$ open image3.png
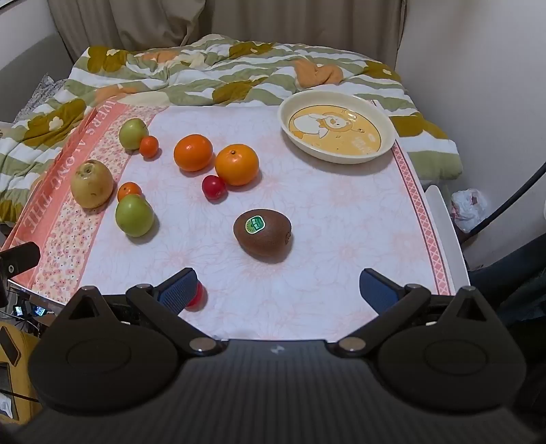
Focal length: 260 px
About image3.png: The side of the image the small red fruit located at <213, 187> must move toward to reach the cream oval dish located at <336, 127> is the right.
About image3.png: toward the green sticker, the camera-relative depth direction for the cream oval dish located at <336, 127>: closer
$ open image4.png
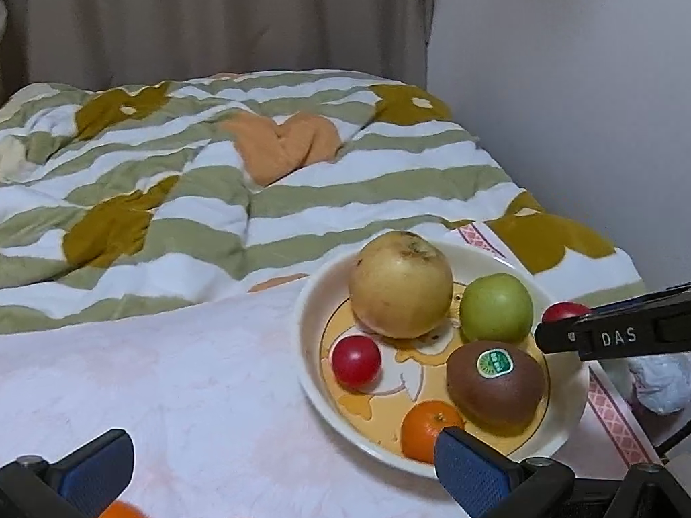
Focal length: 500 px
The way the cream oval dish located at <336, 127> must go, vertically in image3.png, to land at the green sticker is down.
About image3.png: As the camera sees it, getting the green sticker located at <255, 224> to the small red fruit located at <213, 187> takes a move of 58 millimeters left, 44 millimeters up and 52 millimeters forward.
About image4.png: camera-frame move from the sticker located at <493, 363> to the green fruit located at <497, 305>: 16 millimeters right, 35 millimeters up and 30 millimeters forward
